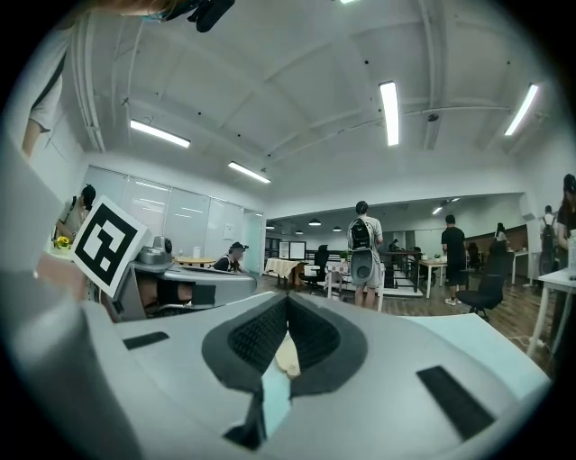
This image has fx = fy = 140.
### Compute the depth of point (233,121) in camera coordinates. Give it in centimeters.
247.5 cm

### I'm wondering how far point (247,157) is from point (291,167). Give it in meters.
1.500 m

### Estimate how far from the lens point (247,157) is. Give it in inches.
138.7 in

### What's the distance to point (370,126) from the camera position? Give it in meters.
2.296 m

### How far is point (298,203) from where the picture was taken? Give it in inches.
170.3 in

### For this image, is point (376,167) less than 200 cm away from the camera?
no

